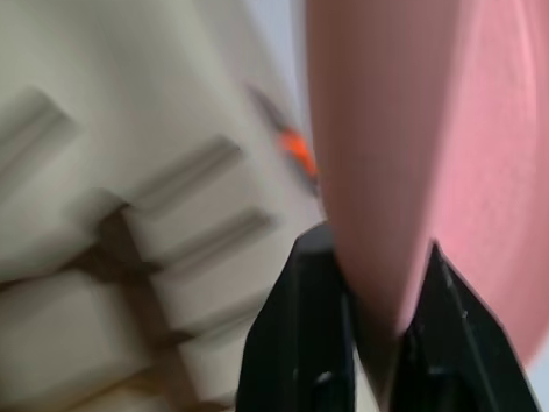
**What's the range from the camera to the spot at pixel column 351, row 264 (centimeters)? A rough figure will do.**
It's roughly 7 centimeters from the lens.

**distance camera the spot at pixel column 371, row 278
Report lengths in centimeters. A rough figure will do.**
Approximately 7 centimeters.

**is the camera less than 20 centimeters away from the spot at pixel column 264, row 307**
Yes.

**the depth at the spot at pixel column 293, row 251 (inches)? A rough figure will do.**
Close to 3 inches.

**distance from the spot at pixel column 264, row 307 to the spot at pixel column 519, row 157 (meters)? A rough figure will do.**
The distance is about 0.18 meters.

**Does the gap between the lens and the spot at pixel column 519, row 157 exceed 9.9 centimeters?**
Yes.

